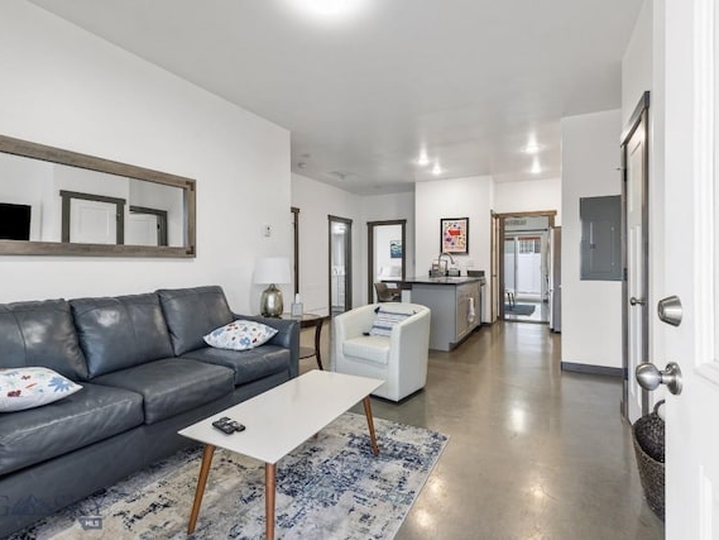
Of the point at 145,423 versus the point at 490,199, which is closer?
the point at 145,423

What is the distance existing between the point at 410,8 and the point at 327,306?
552cm

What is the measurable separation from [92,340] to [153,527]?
3.84 feet

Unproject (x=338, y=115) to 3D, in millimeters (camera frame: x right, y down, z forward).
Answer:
(-226, -1608, 3956)

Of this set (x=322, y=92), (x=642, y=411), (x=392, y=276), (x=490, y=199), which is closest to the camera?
(x=642, y=411)

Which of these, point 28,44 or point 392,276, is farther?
point 392,276

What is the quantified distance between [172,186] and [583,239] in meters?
3.94

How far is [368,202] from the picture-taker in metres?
8.28

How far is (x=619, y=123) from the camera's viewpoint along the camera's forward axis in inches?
148

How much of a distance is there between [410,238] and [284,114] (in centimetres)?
448

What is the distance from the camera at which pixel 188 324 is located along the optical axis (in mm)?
2796

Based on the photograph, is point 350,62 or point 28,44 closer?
point 28,44

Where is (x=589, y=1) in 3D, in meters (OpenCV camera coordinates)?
(1.35, -1.57, 2.24)

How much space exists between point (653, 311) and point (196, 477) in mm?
2753

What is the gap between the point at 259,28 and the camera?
2.49 m

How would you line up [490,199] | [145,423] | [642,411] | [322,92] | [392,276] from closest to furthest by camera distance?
[145,423] < [642,411] < [322,92] < [490,199] < [392,276]

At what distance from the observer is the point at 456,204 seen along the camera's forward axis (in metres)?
6.61

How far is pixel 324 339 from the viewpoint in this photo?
5521mm

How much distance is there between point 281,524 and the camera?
1638 millimetres

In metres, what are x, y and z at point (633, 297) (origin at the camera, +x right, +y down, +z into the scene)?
(1.79, 0.18, 2.49)

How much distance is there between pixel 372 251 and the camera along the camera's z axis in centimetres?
819

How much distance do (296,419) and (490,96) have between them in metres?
3.22

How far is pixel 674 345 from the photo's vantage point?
0.74 meters
